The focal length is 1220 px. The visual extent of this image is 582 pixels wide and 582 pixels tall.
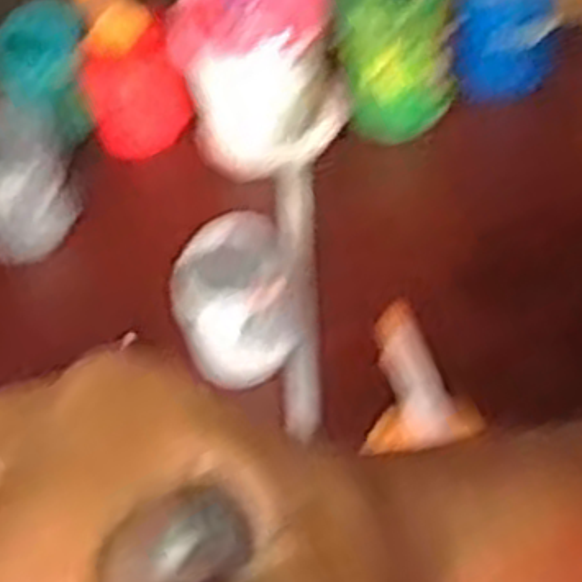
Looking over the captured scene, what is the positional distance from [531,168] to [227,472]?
3.412 feet

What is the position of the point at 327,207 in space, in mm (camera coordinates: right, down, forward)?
(37, -85, 1231)

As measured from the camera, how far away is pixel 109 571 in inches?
6.85

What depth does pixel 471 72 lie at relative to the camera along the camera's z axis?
42.86 inches

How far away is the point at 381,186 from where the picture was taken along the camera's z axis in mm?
1222

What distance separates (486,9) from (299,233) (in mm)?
261

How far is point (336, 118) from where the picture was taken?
43.54 inches

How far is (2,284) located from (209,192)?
20.4cm

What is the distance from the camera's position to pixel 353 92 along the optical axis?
1090 mm

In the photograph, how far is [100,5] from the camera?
3.437 ft

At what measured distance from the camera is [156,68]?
1105mm

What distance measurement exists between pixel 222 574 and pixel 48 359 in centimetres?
98.6

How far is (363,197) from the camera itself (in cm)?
122.5

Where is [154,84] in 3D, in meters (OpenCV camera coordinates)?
(-0.122, -0.188, 1.113)

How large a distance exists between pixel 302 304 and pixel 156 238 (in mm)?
223

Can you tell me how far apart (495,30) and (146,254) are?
38.7cm

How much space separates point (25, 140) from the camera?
1.028 meters

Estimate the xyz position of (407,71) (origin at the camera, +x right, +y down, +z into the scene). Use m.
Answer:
(0.103, -0.195, 1.069)
